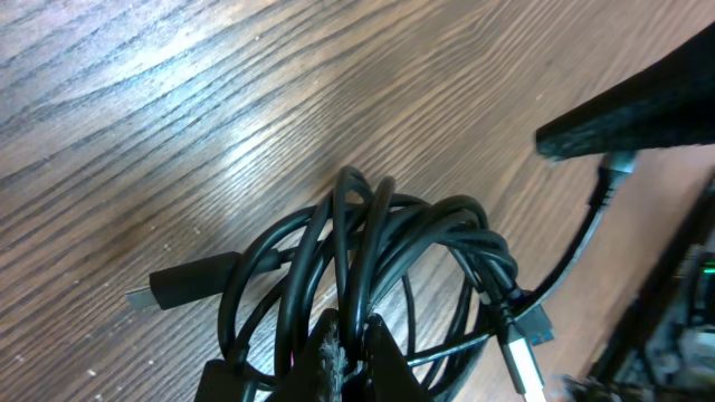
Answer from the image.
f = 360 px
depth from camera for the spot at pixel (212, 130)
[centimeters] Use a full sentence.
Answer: The distance from the camera to the spot at pixel (212, 130) is 15.2 centimeters.
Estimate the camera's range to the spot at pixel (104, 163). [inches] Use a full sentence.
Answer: The spot at pixel (104, 163) appears at a camera distance of 5.3 inches.
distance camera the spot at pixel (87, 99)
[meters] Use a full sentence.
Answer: From the lens, the spot at pixel (87, 99) is about 0.131 meters away.
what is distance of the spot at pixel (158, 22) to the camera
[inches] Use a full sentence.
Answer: The distance between the lens and the spot at pixel (158, 22) is 5.5 inches.
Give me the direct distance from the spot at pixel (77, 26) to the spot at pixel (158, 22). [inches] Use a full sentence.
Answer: Taking depth into account, the spot at pixel (77, 26) and the spot at pixel (158, 22) are 1.0 inches apart.
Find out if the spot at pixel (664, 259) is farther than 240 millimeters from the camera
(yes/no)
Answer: Yes.
